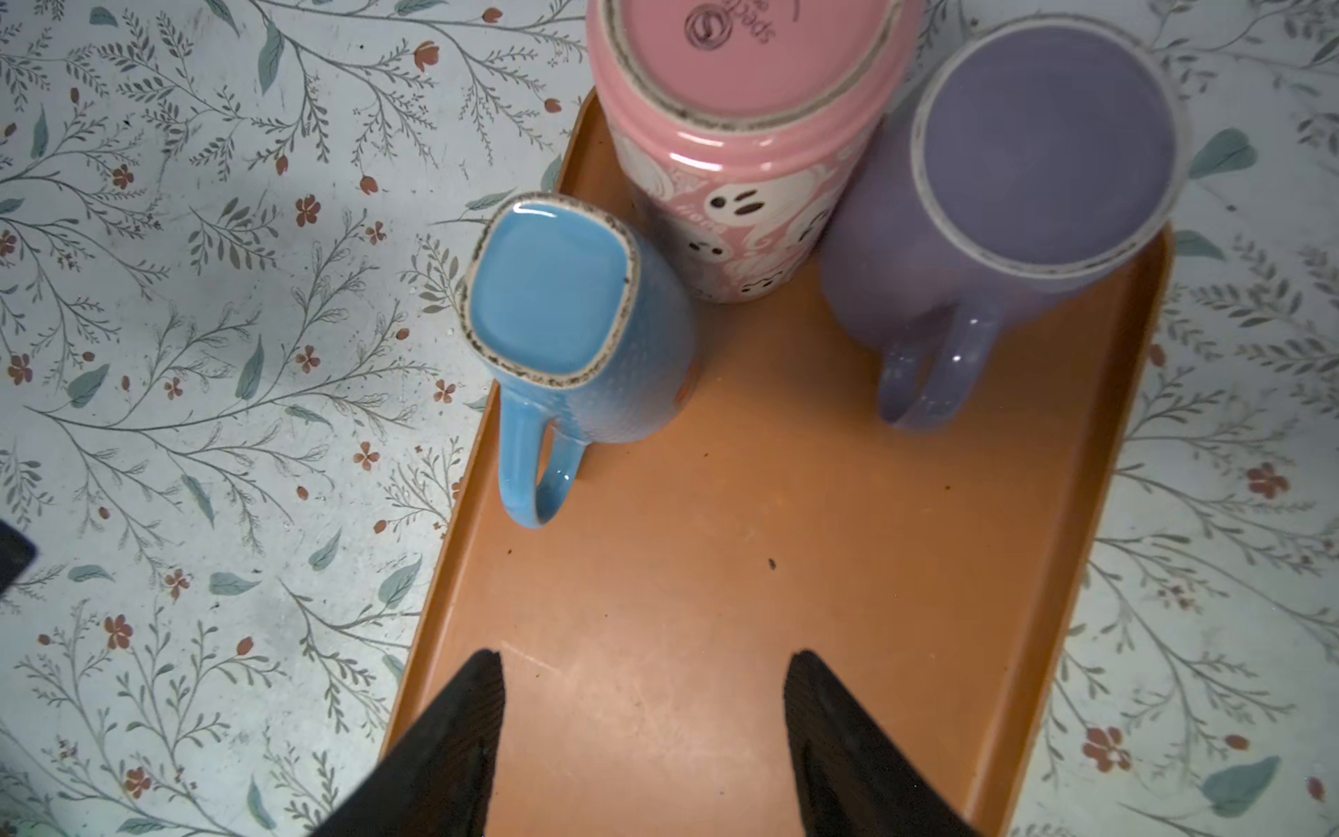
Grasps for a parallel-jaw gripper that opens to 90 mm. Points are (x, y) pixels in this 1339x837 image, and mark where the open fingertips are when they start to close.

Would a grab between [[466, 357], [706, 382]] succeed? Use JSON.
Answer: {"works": true}

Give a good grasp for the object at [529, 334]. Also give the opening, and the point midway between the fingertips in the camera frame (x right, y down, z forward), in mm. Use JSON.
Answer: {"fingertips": [[474, 383], [684, 405]], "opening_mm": 74, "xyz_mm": [-24, -4, 160]}

